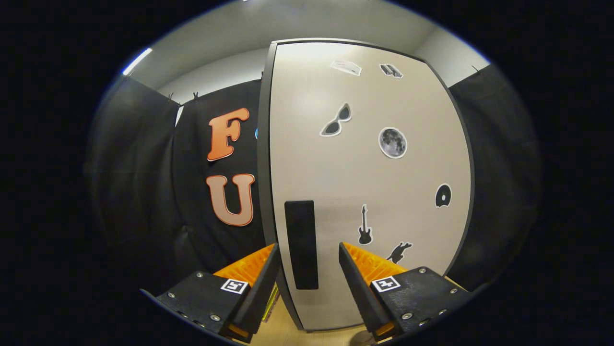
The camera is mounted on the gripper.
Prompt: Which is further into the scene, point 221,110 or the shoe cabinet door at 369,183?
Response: point 221,110

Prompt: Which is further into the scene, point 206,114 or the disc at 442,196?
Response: point 206,114

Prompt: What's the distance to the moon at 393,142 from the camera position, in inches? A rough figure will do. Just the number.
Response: 7

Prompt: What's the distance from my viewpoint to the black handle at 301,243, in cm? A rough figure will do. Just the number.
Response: 17

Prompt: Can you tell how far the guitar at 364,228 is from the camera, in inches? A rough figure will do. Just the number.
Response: 7

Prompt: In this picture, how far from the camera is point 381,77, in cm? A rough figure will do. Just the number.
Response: 17

